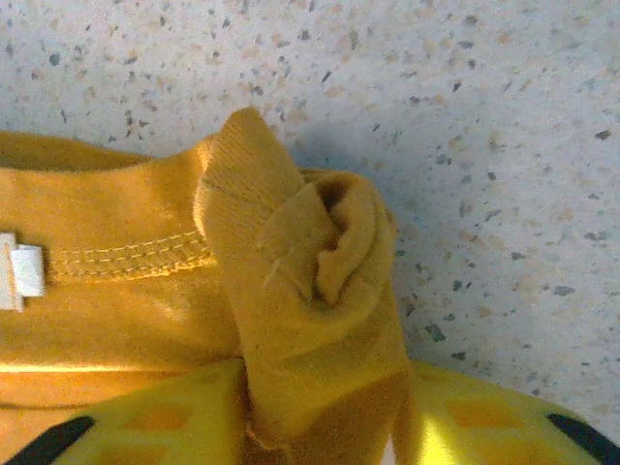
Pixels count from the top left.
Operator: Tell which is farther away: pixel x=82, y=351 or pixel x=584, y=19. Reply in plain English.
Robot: Pixel x=82, y=351 is further.
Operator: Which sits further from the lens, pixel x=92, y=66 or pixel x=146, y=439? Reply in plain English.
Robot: Pixel x=92, y=66 sits farther back.
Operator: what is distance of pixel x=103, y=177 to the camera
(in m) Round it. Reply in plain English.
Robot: Estimated at 0.10 m.
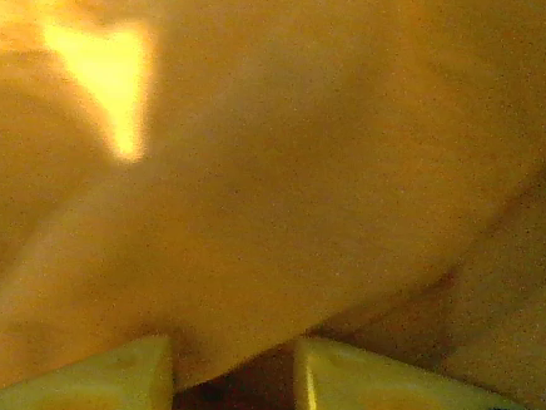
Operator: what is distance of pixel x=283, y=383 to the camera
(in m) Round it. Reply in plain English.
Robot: Estimated at 0.09 m.
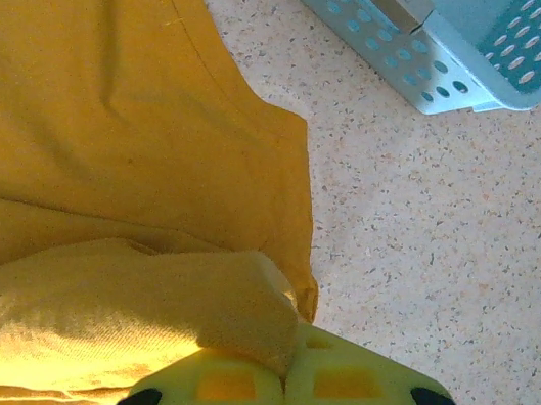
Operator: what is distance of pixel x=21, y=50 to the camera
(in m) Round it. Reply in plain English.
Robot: Estimated at 0.20 m.
